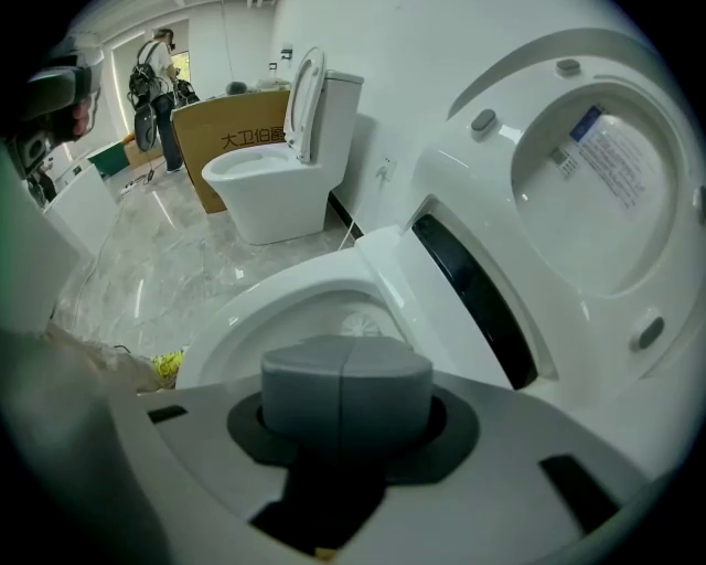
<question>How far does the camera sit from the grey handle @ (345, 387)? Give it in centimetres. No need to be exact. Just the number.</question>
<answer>5</answer>
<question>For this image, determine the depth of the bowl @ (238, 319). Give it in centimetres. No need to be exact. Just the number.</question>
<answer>22</answer>
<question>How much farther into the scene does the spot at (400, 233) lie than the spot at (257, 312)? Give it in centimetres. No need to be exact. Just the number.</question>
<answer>5</answer>
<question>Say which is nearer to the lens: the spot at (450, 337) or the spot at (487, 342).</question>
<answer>spot at (487, 342)</answer>
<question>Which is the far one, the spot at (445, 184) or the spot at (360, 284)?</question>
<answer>spot at (360, 284)</answer>
